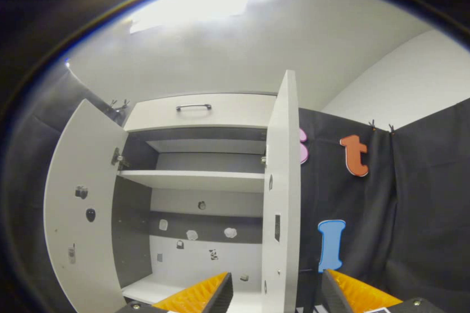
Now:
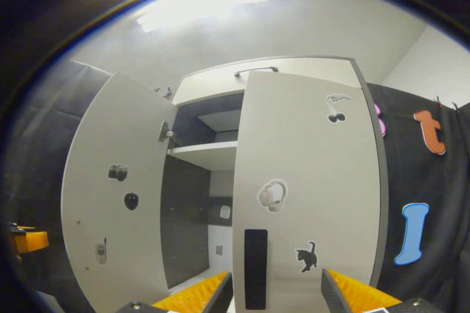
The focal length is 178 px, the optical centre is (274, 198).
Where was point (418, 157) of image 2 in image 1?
[337, 179]
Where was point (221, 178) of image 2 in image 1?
[161, 195]
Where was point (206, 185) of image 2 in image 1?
[148, 201]
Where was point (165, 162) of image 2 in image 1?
[115, 182]
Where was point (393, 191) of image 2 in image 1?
[307, 210]
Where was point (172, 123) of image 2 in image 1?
[122, 148]
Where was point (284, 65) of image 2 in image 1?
[219, 101]
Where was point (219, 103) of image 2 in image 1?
[164, 133]
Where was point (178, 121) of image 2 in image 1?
[128, 145]
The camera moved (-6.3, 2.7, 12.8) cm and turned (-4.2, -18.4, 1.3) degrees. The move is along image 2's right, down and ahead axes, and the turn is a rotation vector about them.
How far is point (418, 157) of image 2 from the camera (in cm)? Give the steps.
Same point in image 1: (337, 179)
Lens distortion: too large to triangulate
Depth ≈ 57.6 cm
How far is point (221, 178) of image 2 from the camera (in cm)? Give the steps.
Same point in image 1: (161, 195)
Lens distortion: too large to triangulate
Depth ≈ 65.2 cm
